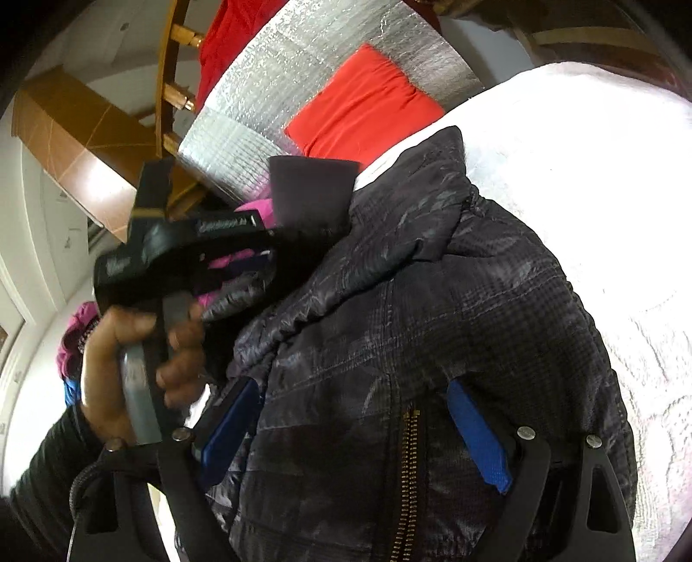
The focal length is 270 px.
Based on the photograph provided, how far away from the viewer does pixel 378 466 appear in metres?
0.102

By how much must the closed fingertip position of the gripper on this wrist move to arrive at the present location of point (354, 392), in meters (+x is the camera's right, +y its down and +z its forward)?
(0.001, 0.014, 0.011)

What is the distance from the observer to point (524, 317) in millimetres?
92

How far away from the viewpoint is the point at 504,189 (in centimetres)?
16.5

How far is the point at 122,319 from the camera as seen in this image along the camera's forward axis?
0.370 ft

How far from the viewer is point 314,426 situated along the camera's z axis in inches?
5.71

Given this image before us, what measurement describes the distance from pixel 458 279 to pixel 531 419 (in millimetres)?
78

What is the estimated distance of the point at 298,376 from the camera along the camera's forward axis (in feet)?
0.626

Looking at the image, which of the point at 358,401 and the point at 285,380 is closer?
the point at 358,401

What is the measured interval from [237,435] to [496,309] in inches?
4.59

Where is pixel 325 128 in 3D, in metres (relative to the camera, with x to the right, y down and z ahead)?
(-0.072, -0.491, 0.643)

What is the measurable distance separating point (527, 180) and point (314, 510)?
24.7cm

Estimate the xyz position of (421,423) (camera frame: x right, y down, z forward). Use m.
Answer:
(0.030, 0.052, 0.103)

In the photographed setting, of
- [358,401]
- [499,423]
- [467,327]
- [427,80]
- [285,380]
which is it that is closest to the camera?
[499,423]

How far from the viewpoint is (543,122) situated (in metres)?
0.158

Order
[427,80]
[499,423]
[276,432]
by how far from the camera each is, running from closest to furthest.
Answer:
1. [499,423]
2. [276,432]
3. [427,80]

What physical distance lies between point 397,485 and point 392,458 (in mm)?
13

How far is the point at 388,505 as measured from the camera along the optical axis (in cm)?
8.5

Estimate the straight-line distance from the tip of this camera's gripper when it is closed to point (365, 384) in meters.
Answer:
0.013

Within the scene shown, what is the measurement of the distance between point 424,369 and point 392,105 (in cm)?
64.8

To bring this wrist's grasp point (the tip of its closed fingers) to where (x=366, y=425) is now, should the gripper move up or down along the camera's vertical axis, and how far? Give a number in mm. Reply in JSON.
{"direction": "down", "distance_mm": 25}

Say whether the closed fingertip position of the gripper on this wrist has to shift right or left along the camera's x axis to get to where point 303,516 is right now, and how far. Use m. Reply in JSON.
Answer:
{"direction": "left", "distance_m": 0.026}

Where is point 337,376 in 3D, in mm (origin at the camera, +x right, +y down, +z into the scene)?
(-8, 46, 159)

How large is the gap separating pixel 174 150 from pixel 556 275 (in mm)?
1301

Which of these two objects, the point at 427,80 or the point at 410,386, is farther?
the point at 427,80

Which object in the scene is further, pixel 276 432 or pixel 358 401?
pixel 276 432

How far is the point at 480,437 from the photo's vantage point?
0.232 feet
